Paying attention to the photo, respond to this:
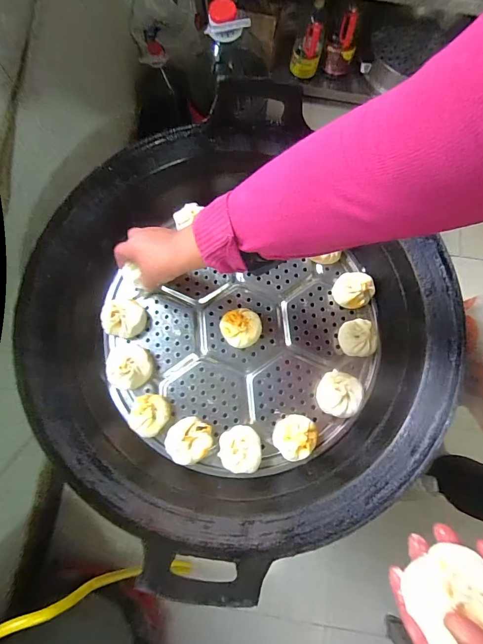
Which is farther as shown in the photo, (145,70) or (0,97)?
(145,70)

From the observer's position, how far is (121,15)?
0.947m

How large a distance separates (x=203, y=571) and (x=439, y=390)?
1.187 ft

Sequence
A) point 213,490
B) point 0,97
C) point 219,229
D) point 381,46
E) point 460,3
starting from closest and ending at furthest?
point 219,229
point 213,490
point 0,97
point 460,3
point 381,46

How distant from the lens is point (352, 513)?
427 mm

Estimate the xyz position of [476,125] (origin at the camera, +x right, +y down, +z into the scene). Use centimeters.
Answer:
(11.6, -9.7, 17.2)

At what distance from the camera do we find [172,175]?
21.52 inches

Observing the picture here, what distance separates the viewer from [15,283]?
0.725 metres

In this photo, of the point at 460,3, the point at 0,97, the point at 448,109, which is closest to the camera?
the point at 448,109

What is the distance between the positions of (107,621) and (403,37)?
1.999m

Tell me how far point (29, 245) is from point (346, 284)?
2.068 feet

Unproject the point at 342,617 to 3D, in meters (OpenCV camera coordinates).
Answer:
(0.297, 0.866, 1.021)

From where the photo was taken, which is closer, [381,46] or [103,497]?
[103,497]

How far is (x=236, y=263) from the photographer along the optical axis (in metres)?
0.397

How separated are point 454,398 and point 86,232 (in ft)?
1.834

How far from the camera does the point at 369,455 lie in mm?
468

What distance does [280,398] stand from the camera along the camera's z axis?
543 mm

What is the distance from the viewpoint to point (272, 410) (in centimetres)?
53.8

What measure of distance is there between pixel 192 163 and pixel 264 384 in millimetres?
362

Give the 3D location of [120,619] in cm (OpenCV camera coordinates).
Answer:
(-31.8, 78.3, 91.9)

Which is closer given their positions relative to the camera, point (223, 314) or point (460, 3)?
point (223, 314)

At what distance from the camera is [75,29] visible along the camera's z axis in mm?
890

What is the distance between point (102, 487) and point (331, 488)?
28.9cm
